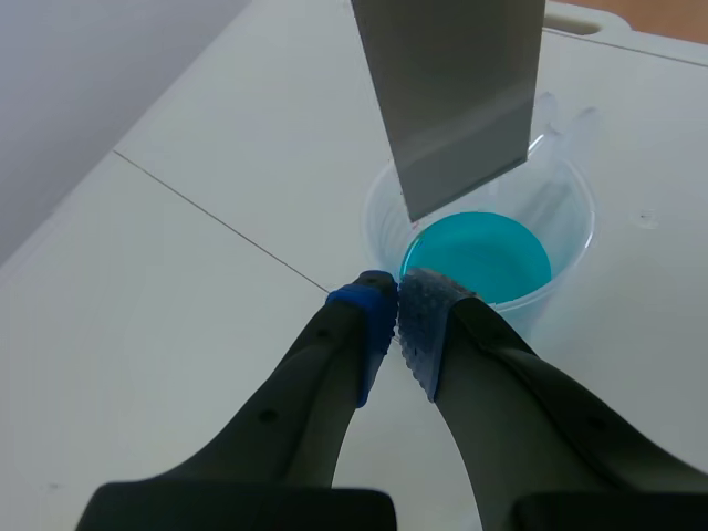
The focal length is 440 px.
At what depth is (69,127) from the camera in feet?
1.494

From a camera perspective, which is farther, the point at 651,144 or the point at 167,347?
the point at 167,347

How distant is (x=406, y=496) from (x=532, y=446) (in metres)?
0.173

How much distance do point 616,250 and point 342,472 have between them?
195 mm

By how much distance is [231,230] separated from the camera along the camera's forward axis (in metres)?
0.323

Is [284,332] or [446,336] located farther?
[284,332]

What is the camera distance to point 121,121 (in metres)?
0.478

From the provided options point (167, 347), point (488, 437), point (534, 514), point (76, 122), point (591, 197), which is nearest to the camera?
point (534, 514)

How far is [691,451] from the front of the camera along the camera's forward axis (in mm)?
196

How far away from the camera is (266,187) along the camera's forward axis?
332 millimetres

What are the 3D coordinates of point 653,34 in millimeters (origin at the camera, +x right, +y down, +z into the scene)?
(201, -163, 294)

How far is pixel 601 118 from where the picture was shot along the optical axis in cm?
27.8

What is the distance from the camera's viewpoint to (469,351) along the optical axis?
0.300ft

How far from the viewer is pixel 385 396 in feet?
0.801

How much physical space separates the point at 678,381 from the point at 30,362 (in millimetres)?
418

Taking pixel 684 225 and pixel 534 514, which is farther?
pixel 684 225

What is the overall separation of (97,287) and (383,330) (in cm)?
30.4

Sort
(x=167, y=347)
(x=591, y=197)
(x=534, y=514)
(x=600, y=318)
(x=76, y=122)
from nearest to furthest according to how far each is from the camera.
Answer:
(x=534, y=514), (x=600, y=318), (x=591, y=197), (x=167, y=347), (x=76, y=122)

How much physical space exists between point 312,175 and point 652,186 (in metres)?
0.219

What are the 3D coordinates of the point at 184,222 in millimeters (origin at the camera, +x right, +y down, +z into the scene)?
(-136, -40, 340)

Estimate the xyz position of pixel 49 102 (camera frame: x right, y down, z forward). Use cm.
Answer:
(-31.6, -17.6, 44.1)

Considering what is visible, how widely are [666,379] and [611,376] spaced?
0.079 feet

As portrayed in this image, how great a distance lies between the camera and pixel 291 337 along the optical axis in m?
0.275
